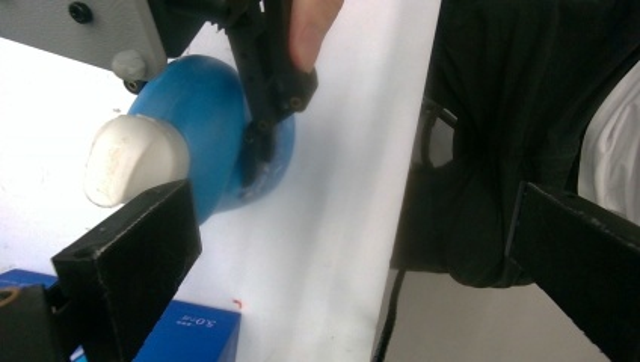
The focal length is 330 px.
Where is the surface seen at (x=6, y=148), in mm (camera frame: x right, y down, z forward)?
(-313, -33, 325)

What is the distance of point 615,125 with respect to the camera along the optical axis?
0.341 metres

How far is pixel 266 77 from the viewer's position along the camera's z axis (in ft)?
0.449

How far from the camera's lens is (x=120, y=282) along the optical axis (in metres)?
0.062

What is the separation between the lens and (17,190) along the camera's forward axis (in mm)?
331

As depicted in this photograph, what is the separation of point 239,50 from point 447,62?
36.4 cm

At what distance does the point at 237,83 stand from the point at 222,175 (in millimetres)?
45

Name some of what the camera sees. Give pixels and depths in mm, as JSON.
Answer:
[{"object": "white cap", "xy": [135, 160], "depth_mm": 109}, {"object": "dark blue carton", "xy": [189, 340], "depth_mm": 288}]

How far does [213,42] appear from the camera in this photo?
305mm

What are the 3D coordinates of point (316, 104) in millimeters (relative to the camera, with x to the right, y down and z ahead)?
(-4, -72, 310)

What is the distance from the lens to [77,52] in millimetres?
81

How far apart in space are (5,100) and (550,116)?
57.7 cm

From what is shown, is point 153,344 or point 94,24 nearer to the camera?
point 94,24

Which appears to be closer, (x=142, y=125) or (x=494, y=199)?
(x=142, y=125)

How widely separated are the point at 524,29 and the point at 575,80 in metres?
0.081

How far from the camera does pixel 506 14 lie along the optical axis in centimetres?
37.5

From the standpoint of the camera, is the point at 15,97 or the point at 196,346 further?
the point at 15,97

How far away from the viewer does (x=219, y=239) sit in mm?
330
